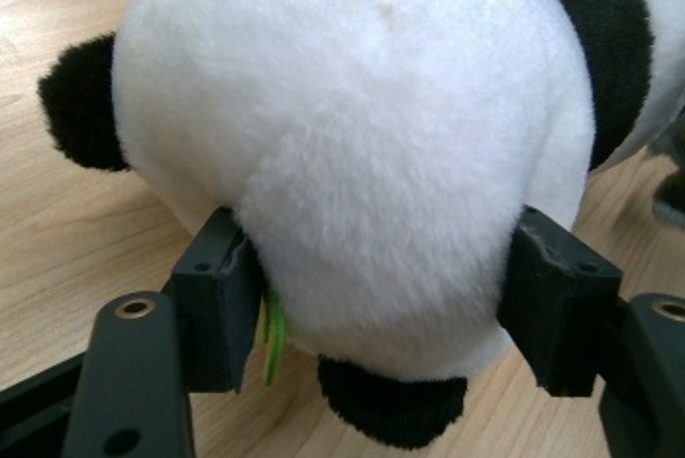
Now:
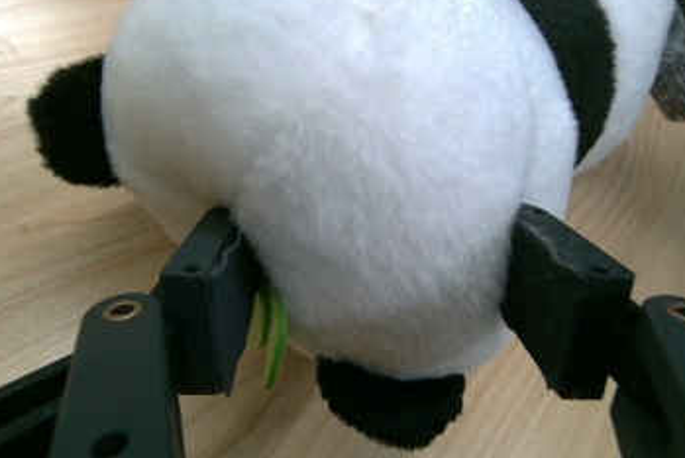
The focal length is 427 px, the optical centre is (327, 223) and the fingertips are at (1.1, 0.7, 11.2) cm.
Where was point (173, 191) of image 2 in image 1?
[183, 183]
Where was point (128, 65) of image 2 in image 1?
[137, 52]
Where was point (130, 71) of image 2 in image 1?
[139, 59]
